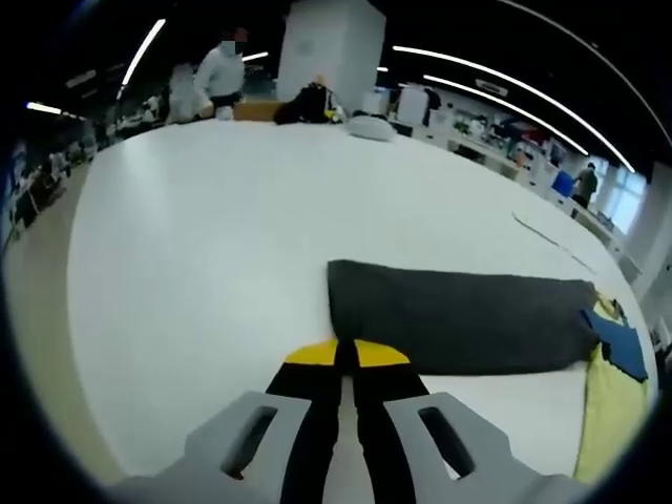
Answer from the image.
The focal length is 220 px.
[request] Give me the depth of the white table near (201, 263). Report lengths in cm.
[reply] About 16.4 cm
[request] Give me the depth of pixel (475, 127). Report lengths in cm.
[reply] About 415.7 cm
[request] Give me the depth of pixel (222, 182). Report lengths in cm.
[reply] About 29.8 cm
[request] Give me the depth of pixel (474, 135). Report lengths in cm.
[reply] About 404.4 cm
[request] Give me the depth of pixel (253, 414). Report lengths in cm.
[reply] About 4.9 cm
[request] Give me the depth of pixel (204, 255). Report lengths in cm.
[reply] About 17.1 cm
